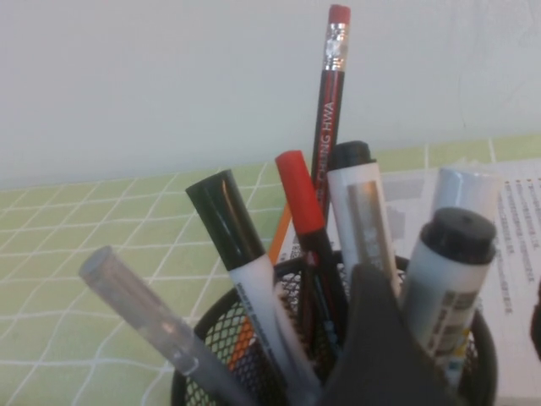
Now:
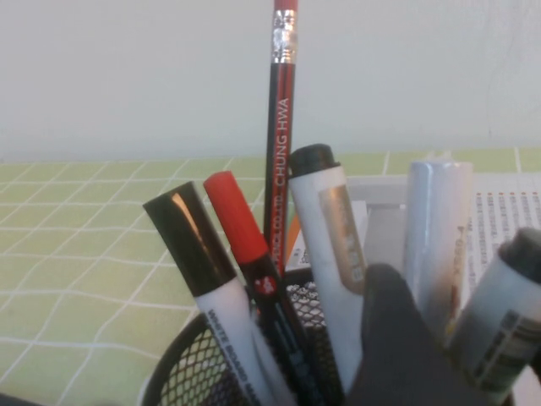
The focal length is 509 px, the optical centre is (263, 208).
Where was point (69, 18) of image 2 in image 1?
[51, 46]
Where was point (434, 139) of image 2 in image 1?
[413, 136]
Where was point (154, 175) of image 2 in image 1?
[145, 191]
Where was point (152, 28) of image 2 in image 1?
[132, 49]
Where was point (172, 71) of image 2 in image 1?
[155, 89]
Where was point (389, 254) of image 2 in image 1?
hidden
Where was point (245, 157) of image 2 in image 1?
[232, 167]
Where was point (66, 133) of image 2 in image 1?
[57, 156]
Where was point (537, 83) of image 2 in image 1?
[505, 74]
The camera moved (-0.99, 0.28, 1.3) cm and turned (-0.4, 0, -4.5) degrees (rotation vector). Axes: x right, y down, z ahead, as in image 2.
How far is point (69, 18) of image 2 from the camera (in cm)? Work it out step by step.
Same point in image 1: (51, 46)
Lens distortion: small
Corrected for the turn = (51, 46) rotated by (0.4, 0, 4.5) degrees = (64, 26)
Disparity in y = 26 − 18 = 8 px, too small to triangulate
Depth by eye ≈ 47.7 cm
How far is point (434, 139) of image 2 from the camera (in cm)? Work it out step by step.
Same point in image 1: (413, 136)
Lens distortion: small
Corrected for the turn = (413, 136) rotated by (0.4, 0, 4.5) degrees = (418, 144)
Disparity in x = 418 − 434 = -16 px
Pixels from centre = 418 − 263 = 155 px
Depth = (focal length × move right − pixels from centre × move ahead) ÷ disparity = (509 × (-0.99) − 155 × 1.3) ÷ (-16) = (-503.91 − 201.5) ÷ (-16) = -705.41 ÷ (-16) = 44.1 cm
